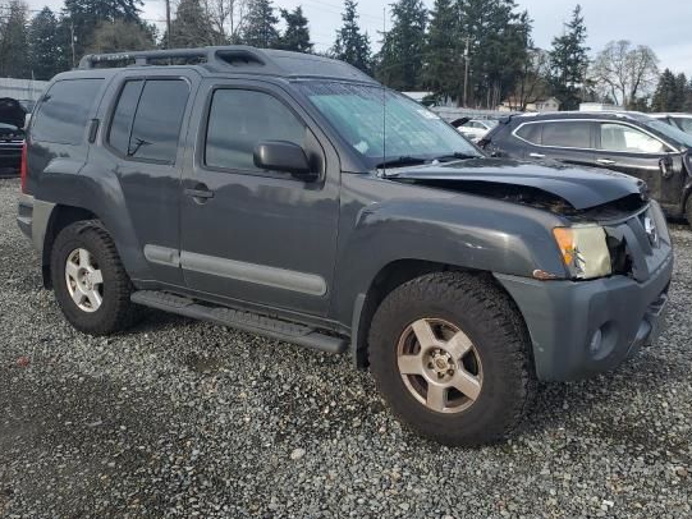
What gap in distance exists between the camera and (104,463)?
9.76 feet

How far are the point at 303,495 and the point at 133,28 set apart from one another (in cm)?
6447

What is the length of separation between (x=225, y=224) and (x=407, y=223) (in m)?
1.24

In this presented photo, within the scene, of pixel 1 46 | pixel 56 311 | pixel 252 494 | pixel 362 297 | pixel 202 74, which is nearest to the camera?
pixel 252 494

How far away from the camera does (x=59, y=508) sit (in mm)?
2645

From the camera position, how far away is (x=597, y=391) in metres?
3.67

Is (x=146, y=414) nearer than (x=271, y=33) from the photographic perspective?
Yes

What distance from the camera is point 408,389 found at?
314 cm

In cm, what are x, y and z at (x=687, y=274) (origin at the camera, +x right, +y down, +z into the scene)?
(358, 15, 640)

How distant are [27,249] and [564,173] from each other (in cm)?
659

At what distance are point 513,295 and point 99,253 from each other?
9.83ft

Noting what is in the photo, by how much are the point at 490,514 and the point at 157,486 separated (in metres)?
1.45

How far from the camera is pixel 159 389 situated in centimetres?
376

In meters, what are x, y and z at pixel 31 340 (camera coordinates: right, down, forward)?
(-2.29, 0.59, 4.58)

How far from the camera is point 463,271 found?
3.05 meters

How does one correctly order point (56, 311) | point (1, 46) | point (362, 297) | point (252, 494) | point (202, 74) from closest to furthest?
point (252, 494), point (362, 297), point (202, 74), point (56, 311), point (1, 46)

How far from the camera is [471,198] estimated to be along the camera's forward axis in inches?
116

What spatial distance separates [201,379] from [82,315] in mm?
1322

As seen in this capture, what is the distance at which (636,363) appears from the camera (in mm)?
4045

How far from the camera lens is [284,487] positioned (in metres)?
2.77

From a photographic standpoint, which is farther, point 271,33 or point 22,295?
point 271,33

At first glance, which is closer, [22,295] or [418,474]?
[418,474]

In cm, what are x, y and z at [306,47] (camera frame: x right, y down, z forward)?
(-325, -1738, 5062)
